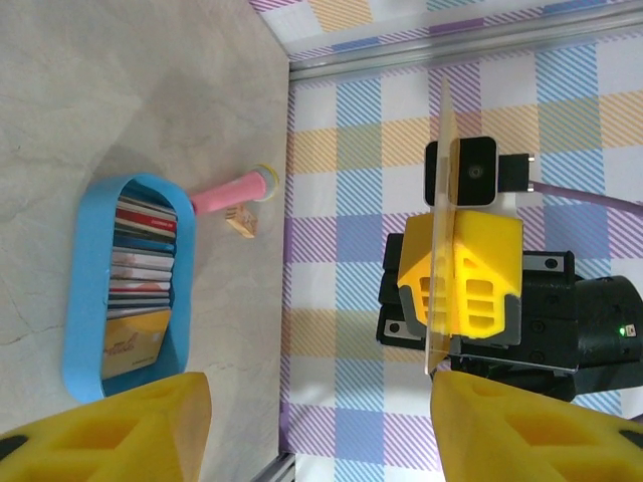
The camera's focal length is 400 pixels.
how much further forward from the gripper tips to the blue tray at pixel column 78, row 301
17.3 centimetres.
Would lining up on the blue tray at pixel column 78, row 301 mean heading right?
No.
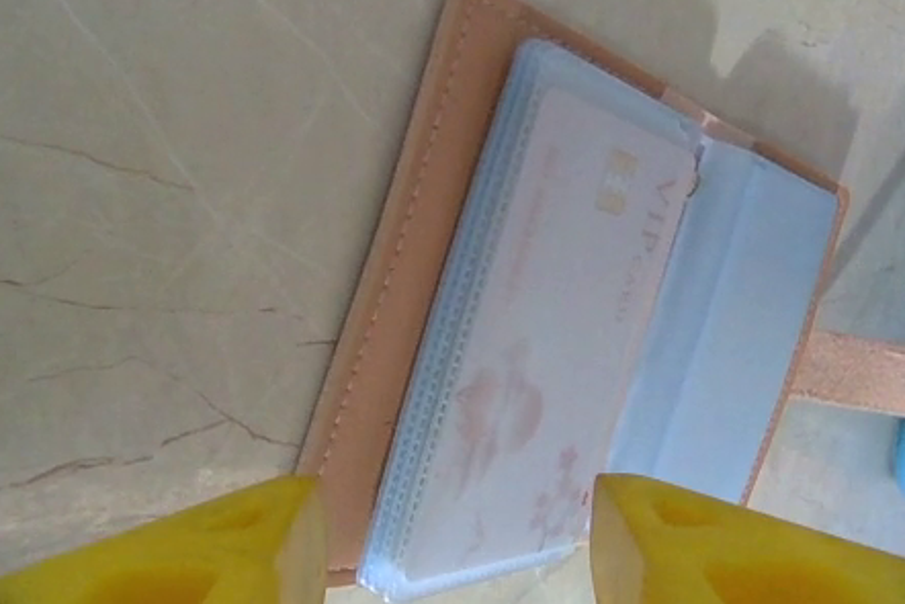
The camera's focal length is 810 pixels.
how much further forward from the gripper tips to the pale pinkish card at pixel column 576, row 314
5.9 centimetres.
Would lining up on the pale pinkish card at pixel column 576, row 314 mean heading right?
Yes.
